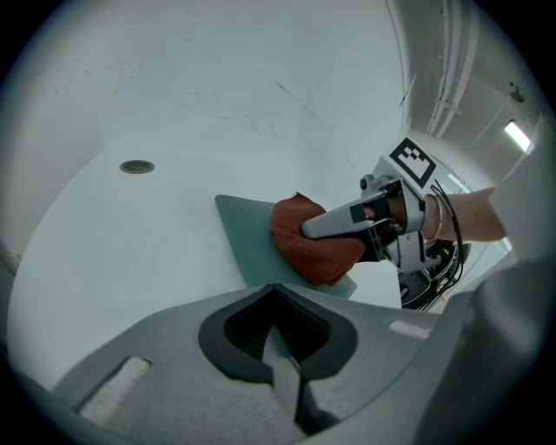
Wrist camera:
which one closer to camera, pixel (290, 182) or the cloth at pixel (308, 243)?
cloth at pixel (308, 243)

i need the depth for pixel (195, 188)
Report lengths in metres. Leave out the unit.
0.208

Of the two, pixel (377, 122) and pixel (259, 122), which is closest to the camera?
pixel (259, 122)

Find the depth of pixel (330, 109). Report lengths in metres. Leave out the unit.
0.460

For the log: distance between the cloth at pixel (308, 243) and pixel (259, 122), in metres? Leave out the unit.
0.406

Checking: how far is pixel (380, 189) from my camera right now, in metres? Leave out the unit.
0.122

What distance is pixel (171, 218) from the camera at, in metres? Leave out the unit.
0.135

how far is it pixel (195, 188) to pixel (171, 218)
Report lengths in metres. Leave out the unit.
0.093

